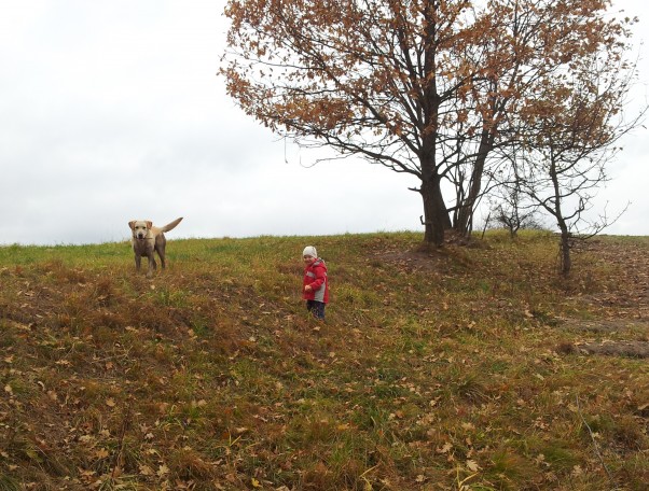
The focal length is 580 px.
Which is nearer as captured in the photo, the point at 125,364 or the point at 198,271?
the point at 125,364

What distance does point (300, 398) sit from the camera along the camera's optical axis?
801cm

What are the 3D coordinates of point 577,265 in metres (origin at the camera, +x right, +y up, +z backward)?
(8.34, -0.66, -18.98)

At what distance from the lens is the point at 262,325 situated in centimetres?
1003

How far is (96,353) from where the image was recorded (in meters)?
7.98

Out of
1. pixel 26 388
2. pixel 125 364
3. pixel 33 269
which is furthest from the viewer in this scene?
pixel 33 269

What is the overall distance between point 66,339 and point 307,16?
1114 centimetres

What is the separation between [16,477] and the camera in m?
5.47

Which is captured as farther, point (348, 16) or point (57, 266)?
point (348, 16)

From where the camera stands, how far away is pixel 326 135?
16219 mm

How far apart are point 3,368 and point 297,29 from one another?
1213 centimetres

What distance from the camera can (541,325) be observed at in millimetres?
12633

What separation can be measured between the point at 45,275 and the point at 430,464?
25.4 feet

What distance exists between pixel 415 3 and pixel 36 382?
12.2 metres

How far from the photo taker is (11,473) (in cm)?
549

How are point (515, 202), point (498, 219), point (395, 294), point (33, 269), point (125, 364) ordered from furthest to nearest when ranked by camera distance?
point (498, 219) → point (515, 202) → point (395, 294) → point (33, 269) → point (125, 364)

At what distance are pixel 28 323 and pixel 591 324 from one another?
36.0 feet

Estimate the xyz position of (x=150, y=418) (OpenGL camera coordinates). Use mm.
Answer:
(-2060, -2047, -6812)

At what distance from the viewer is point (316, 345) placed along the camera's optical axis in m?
9.80

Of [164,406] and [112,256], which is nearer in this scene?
[164,406]

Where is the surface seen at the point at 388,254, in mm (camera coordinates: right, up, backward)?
(1908, -273, -17125)

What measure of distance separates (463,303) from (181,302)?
22.2 ft

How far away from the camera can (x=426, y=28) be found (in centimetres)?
1499
